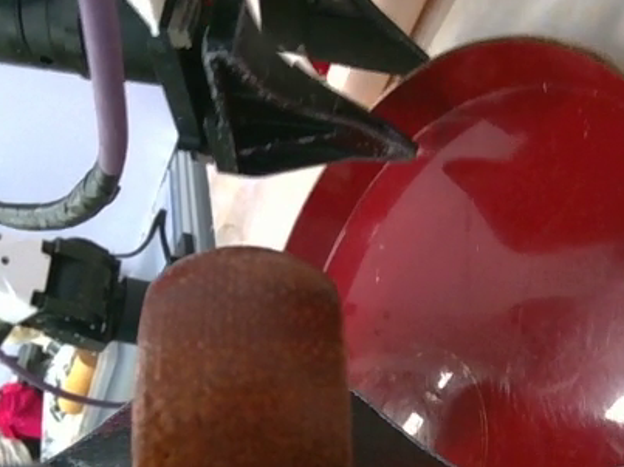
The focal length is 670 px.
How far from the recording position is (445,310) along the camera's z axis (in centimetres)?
27.1

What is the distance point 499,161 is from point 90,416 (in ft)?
2.665

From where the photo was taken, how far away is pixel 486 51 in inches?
10.03

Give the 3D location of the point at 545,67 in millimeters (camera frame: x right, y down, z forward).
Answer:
(80, -57, 236)

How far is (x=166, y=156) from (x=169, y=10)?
0.688 meters

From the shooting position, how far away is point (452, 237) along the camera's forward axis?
0.911ft

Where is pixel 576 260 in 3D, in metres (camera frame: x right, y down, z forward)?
(0.083, 0.009, 0.215)

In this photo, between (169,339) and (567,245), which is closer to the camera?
(169,339)

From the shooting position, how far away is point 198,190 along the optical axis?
726 mm

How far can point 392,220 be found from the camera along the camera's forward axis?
0.326m

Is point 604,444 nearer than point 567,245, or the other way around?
point 604,444

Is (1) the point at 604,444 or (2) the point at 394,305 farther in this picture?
(2) the point at 394,305

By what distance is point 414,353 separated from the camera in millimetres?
283

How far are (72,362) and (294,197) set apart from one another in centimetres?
64.0

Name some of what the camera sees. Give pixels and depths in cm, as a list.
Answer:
- brown wooden roller (239, 381): 6.2 cm
- round red plate (548, 226): 22.9 cm

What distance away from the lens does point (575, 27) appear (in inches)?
9.64

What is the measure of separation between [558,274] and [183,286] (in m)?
0.178

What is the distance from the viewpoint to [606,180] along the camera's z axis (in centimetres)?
21.2
